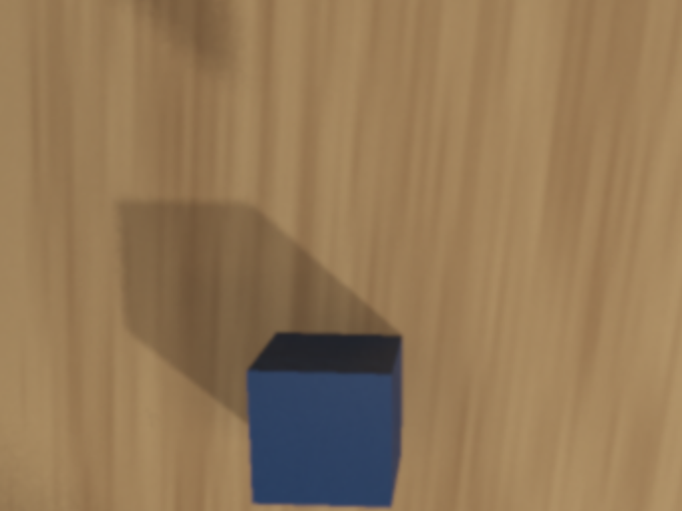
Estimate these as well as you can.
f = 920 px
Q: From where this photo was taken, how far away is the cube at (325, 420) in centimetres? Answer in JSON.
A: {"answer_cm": 18.6}
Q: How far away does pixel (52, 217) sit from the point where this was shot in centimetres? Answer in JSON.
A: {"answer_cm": 21.6}
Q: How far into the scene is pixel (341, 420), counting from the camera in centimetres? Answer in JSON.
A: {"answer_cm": 18.5}
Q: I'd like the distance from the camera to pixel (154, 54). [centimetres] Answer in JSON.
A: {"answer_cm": 20.6}
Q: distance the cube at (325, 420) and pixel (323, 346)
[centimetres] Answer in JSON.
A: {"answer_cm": 2.1}
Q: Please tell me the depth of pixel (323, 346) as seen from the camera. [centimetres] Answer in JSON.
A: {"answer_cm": 20.2}
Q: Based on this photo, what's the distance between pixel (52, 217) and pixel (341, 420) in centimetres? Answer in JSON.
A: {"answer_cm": 8.2}
